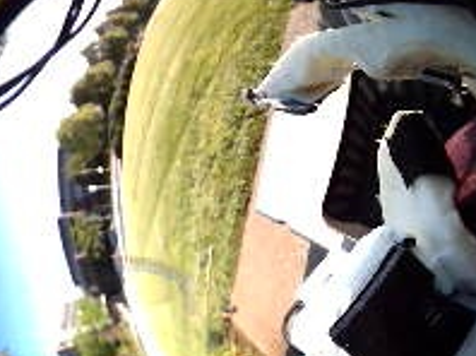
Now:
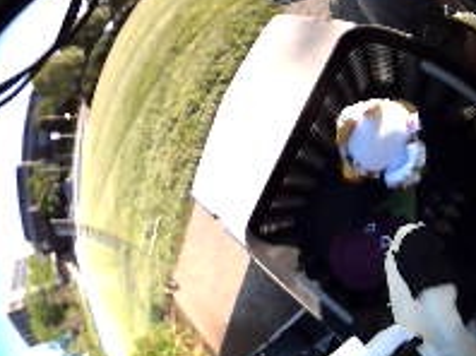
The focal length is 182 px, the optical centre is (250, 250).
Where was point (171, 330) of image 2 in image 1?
[231, 353]
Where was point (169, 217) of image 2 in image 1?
[221, 245]
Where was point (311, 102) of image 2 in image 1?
[347, 122]
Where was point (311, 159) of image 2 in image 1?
[353, 159]
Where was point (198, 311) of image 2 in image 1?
[258, 330]
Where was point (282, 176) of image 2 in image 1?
[340, 171]
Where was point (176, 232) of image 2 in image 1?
[230, 257]
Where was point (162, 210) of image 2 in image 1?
[214, 239]
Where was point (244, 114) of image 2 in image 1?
[291, 138]
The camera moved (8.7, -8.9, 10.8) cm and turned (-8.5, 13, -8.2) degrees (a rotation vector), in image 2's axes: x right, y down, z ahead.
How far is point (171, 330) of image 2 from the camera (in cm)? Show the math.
Match in image 1: (231, 353)
Lens distortion: too large to triangulate
Estimated depth ≈ 191.7 cm
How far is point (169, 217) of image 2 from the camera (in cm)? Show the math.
Match in image 1: (221, 245)
Lens distortion: too large to triangulate
Estimated depth ≈ 162.7 cm
